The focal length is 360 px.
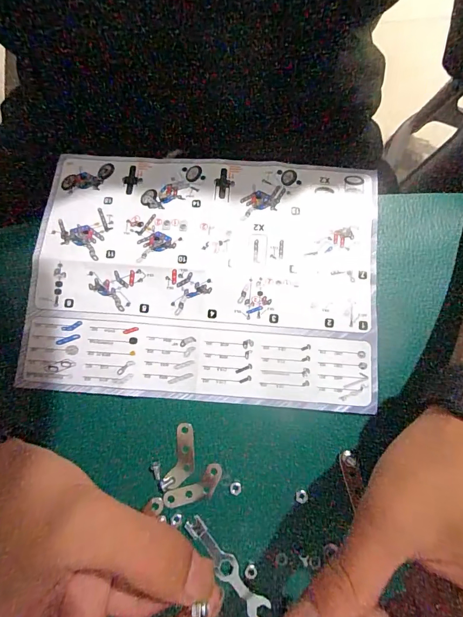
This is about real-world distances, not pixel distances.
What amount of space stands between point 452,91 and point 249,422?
978 mm

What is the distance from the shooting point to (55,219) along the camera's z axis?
0.244 m

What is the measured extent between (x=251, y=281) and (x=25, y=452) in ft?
0.497

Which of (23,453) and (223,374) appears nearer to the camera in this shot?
(23,453)

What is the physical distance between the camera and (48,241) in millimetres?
239

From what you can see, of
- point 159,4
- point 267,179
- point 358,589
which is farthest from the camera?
point 159,4

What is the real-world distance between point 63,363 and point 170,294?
79 mm

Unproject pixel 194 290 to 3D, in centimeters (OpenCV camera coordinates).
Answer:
(-2.4, -1.1, 23.5)

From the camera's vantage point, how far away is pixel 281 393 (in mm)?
228

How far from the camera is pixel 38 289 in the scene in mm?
235

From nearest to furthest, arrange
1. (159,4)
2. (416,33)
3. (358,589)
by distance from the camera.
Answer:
(358,589) → (159,4) → (416,33)

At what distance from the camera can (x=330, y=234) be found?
24.4cm

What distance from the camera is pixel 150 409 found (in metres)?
0.225

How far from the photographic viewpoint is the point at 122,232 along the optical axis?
0.242m

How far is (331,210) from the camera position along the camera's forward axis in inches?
9.72

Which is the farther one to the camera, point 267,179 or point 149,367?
point 267,179

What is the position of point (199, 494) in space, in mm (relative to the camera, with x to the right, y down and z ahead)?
(-19, 112, 217)

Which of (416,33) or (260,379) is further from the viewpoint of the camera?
(416,33)

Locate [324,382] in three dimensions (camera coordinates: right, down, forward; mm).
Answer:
(59, 47, 229)

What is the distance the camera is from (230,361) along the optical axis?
23.0 cm

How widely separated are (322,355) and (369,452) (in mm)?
64

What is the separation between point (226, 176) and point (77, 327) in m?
0.143

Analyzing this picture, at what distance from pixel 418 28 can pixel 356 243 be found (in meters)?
0.850
